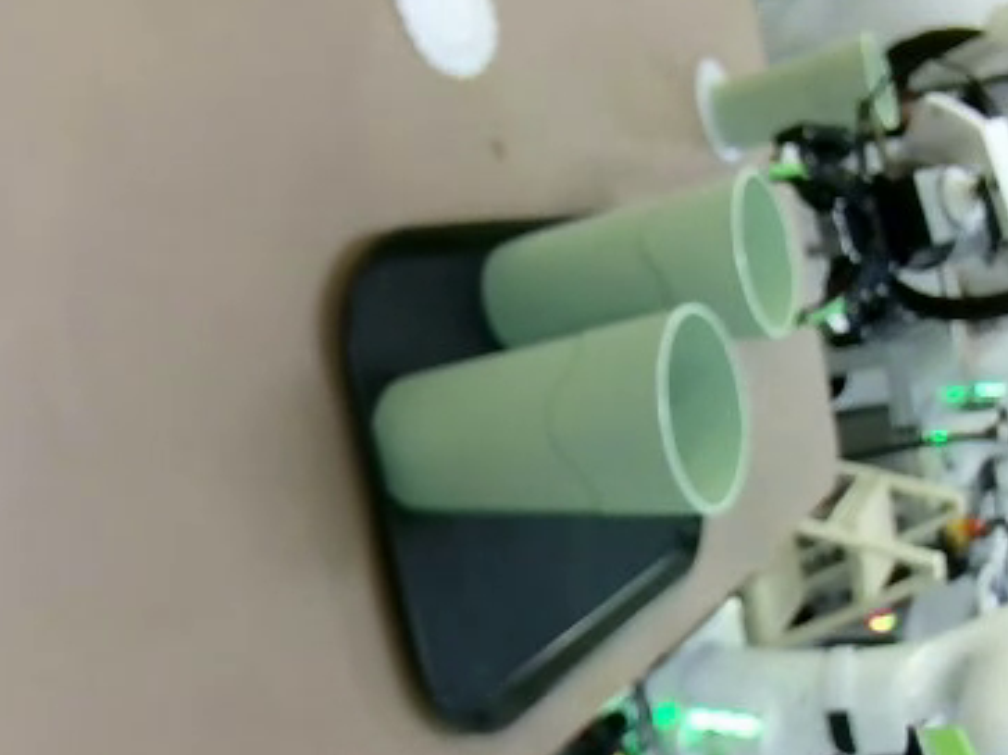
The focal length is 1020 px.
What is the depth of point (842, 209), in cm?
64.9
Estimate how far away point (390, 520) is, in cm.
47.4
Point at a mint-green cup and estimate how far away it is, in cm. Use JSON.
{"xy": [612, 420], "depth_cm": 39.3}
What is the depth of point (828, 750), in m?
0.965
